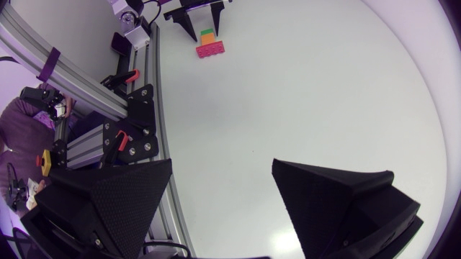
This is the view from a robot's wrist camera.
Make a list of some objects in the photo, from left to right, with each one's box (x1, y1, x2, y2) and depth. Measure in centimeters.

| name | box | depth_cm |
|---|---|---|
| red black clamp | [100, 130, 129, 168] | 27.1 |
| red black clamp | [101, 69, 140, 90] | 32.9 |
| orange toy brick | [201, 32, 215, 45] | 35.0 |

